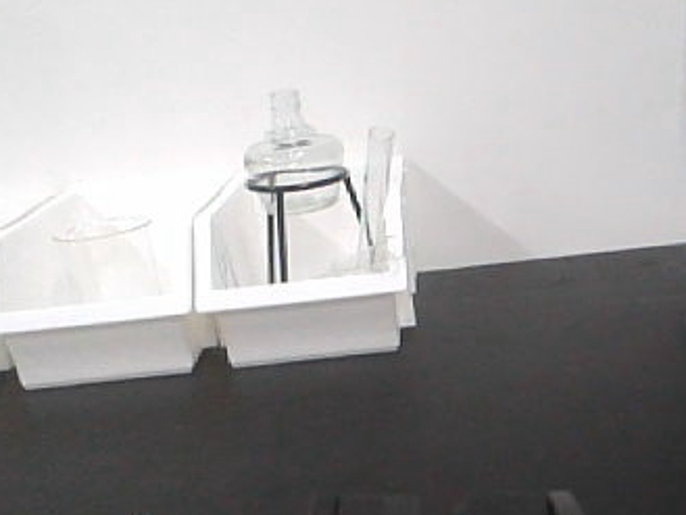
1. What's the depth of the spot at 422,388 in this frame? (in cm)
69.3
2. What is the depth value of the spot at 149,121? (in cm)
95.4
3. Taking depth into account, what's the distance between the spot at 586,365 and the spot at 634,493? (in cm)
17.9
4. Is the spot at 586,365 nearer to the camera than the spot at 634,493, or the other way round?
spot at 634,493
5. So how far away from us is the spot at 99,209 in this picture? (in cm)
96.3
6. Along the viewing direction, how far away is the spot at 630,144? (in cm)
92.7
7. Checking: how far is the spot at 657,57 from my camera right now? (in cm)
90.5
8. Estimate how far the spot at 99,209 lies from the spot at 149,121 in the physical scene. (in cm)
9.2
